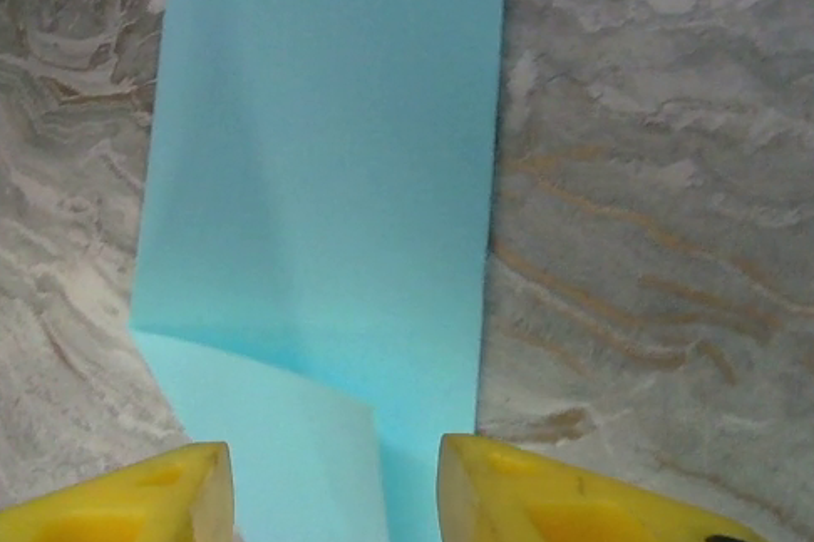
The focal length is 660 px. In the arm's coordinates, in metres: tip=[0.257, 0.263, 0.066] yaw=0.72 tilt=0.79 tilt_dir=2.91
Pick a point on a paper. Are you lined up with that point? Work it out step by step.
Paper: pixel (327, 139)
Spot straight below the gripper: (456, 428)
Error right in the picture ~ -0.028 m
Error up in the picture ~ 0.066 m
Picture right, in the arm's axes = (cos(yaw), sin(yaw)) = (cos(0.72), sin(0.72)) = (0.752, 0.659)
Picture up, in the arm's axes = (-sin(yaw), cos(yaw)) = (-0.659, 0.752)
Move = error right * picture right + error up * picture up = -0.028 * (0.752, 0.659) + 0.066 * (-0.659, 0.752) = (-0.065, 0.031) m
New position = tip + move = (0.257, 0.263) + (-0.065, 0.031) = (0.192, 0.294) m
Length of the move = sqrt((-0.065)**2 + 0.031**2) = 0.072 m
Lined up (within 0.02 m)? 0.072 >= 0.02, so no
